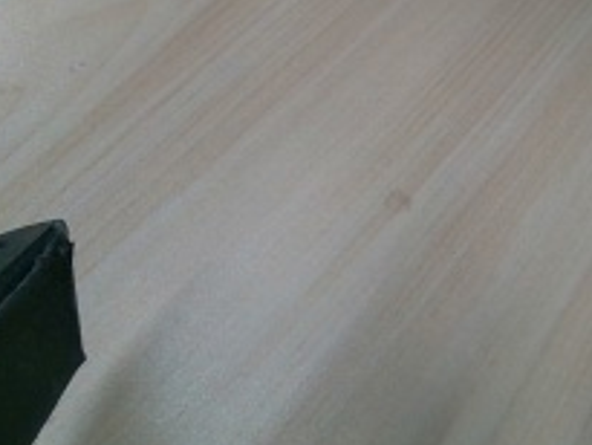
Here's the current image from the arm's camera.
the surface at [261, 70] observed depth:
16.2 cm
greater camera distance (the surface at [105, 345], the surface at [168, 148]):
the surface at [168, 148]
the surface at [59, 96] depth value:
15.3 cm
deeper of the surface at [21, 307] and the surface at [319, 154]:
the surface at [319, 154]
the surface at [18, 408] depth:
7.5 cm
